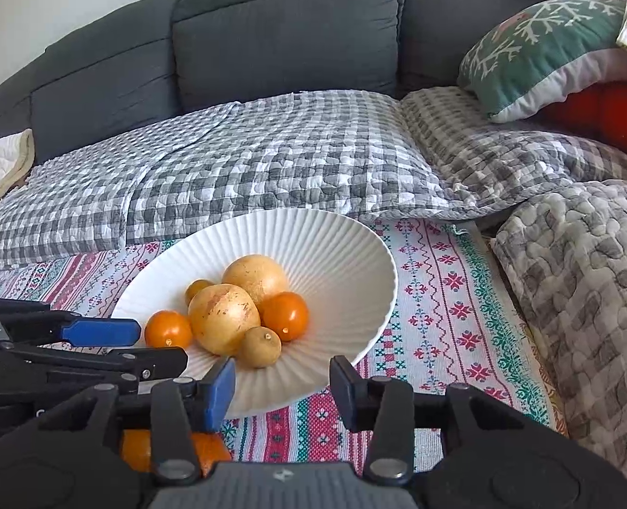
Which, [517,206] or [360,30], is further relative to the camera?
[360,30]

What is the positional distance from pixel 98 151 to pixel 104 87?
0.847 feet

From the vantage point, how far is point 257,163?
39.3 centimetres

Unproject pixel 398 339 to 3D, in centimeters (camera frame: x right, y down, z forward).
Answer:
(5.8, 5.7, 23.6)

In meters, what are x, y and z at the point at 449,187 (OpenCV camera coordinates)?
(0.140, -0.070, 0.347)

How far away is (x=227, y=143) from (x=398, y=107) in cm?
38.8

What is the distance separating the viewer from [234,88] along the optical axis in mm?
781

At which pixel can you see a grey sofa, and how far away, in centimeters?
(284,40), 70.9 centimeters

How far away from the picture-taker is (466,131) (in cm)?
42.0

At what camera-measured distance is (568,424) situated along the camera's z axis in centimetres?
16.4

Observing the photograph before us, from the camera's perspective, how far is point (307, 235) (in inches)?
12.06

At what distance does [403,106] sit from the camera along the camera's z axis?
0.695 m

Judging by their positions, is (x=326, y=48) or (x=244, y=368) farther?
(x=326, y=48)

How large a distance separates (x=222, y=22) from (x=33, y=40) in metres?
0.965

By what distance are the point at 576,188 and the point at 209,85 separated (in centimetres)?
81.2

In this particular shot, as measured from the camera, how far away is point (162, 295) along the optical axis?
0.916 ft

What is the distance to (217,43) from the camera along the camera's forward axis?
75.0cm

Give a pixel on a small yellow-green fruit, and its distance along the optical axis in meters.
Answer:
(261, 347), 0.207 meters

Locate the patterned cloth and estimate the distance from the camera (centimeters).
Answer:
[438, 291], 26.5 centimeters
